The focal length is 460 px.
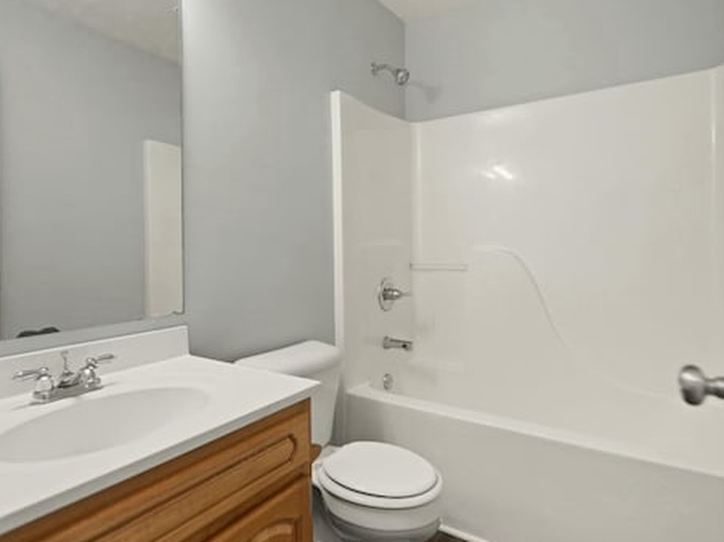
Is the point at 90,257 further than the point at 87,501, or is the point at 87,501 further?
the point at 90,257

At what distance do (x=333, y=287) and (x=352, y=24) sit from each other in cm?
127

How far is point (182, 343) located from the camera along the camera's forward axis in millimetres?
1384

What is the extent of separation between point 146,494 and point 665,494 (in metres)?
1.47

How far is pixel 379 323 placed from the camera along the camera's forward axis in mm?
2323

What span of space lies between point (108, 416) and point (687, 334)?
85.5 inches

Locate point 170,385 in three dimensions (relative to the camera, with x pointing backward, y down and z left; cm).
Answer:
(-113, 28, 47)

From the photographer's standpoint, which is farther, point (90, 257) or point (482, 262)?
point (482, 262)

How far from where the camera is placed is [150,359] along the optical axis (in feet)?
4.25

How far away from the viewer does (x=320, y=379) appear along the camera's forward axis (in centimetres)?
169

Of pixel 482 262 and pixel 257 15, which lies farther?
pixel 482 262

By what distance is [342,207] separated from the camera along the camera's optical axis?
2.03 m

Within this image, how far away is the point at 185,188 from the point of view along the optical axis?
1.42 metres

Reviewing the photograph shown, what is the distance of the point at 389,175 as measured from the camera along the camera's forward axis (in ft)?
7.87

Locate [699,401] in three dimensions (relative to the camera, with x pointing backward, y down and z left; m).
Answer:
(-0.63, 0.17, -0.44)

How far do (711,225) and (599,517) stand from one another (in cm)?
125

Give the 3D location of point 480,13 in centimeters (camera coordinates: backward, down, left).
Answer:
(-244, -138, -63)

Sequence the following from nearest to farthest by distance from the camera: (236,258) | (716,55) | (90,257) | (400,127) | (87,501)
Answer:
(87,501) → (90,257) → (236,258) → (716,55) → (400,127)

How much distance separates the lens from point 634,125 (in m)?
2.06

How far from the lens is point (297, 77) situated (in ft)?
6.04

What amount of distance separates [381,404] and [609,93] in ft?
5.62

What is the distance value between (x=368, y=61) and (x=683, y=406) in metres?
2.10

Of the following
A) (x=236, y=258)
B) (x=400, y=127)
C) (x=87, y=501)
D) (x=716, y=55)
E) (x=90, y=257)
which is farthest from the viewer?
(x=400, y=127)
